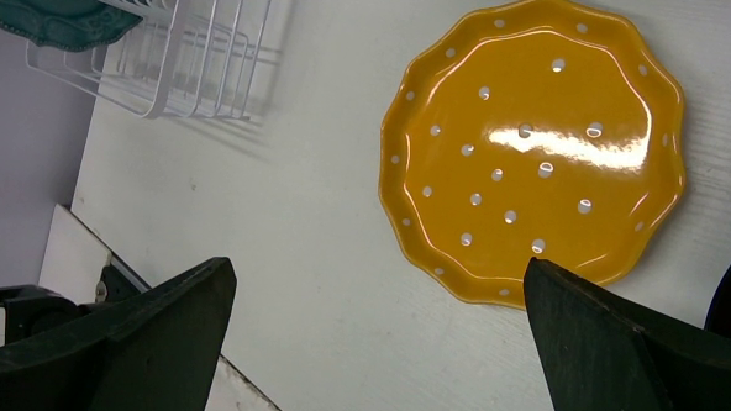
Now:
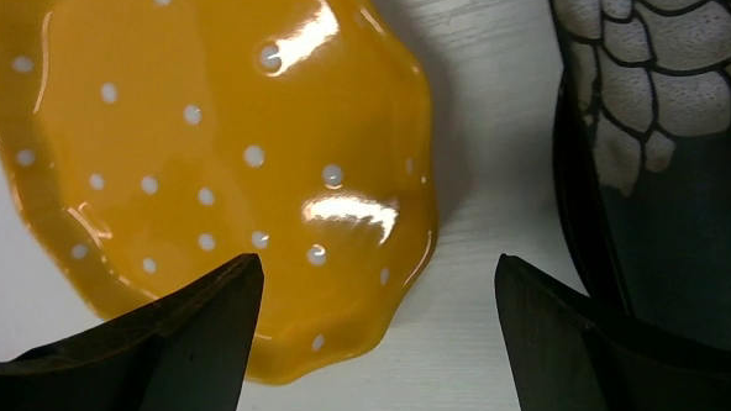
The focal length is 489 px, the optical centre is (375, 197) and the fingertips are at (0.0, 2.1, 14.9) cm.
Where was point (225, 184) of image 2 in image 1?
[514, 175]
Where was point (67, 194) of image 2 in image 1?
[411, 125]
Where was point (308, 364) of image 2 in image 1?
[490, 300]
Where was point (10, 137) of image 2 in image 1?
[412, 82]
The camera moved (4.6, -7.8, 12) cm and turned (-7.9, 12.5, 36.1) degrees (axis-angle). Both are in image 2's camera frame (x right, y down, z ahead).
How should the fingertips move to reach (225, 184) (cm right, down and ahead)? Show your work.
Same point in image 1: (514, 175)
Lens distortion: small
Corrected for the turn = (514, 175) rotated by (7.9, -12.5, -36.1) degrees = (353, 67)
Shift in x = 353 − 225 = 128 px
Pixels from centre = 353 − 375 = -22 px
Depth = (focal length × move right − pixels from centre × move ahead) / shift = (489 × 4.6 − (-22) × 12) / 128 = (2249.4 − (-264)) / 128 = 2513.4 / 128 = 19.6 cm
Right of the camera = (x − centre x) × depth / focal length = (225 − 375) × 19.6 / 489 = -6.0 cm
Down from the camera = (y − centre y) × depth / focal length = (184 − 197) × 19.6 / 489 = -0.5 cm
From the fingertips = (right, down, depth) − fingertips = (-6.0, -0.5, 19.6) − (0.0, 2.1, 14.9) = (-6.0, -2.6, 4.7) cm
Between the fingers? no
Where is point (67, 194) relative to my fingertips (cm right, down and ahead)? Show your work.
Same point in image 1: (411, 125)
Lens distortion: small
Corrected for the turn = (411, 125) rotated by (7.9, -12.5, -36.1) degrees = (237, 82)
Shift in x = 237 − 67 = 170 px
Pixels from centre = 237 − 375 = -138 px
Depth = (focal length × move right − pixels from centre × move ahead) / shift = (489 × 4.6 − (-138) × 12) / 170 = (2249.4 − (-1656)) / 170 = 3905.4 / 170 = 23.0 cm
Right of the camera ≈ -14.7 cm
Down from the camera ≈ -0.2 cm
From the fingertips = (right, down, depth) − fingertips = (-14.7, -0.2, 23.0) − (0.0, 2.1, 14.9) = (-14.7, -2.3, 8.1) cm
Between the fingers? no
